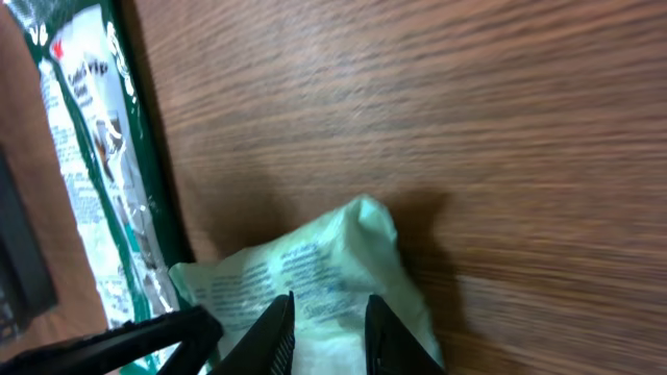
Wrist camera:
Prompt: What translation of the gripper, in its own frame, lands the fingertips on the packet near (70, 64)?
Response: I can touch the packet near (70, 64) with my fingertips by moving 14.0 cm left, 5.6 cm up and 11.7 cm forward.

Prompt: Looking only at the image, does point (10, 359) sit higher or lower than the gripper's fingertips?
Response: In the image, point (10, 359) appears lower than the gripper's fingertips.

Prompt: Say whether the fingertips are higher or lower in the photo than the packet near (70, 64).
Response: In the photo, the fingertips appear lower than the packet near (70, 64).

